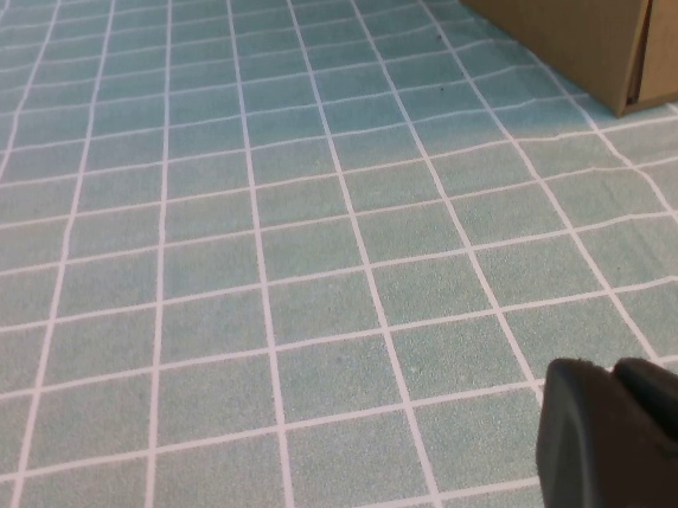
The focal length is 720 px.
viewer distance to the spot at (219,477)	0.24 metres
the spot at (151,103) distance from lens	0.45 metres
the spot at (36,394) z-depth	0.28 metres
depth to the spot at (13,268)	0.34 metres
